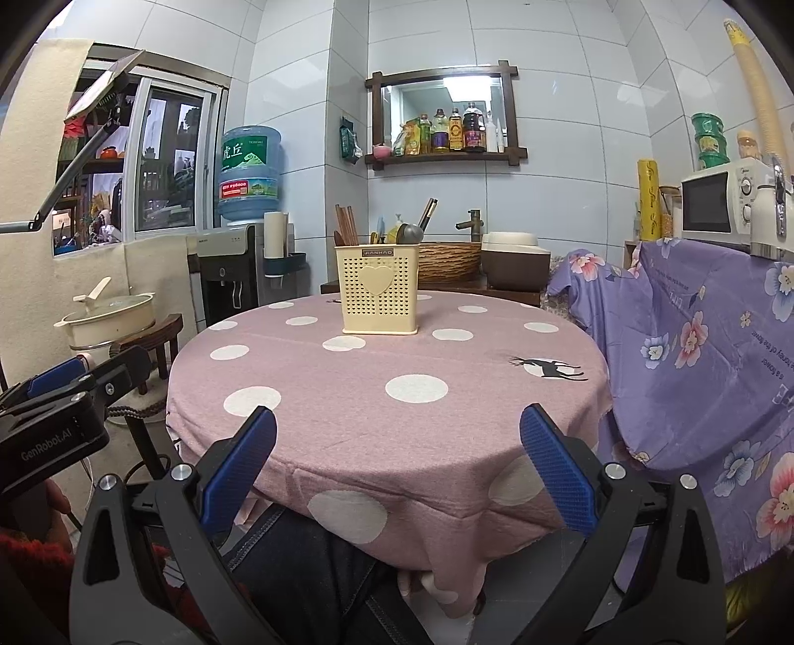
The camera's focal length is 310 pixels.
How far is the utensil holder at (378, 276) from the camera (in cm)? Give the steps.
Actual span ≈ 13.3 cm
Edges: (340, 288), (417, 289)
Span in the image = √((417 − 340)² + (289 − 288)²) = 77 px
Distance from the camera = focal length × actual span ÷ span in the image = 310 × 13.3 ÷ 77 = 53.5 cm
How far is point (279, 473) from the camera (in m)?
0.217
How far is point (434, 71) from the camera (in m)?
1.137
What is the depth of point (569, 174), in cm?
113.1
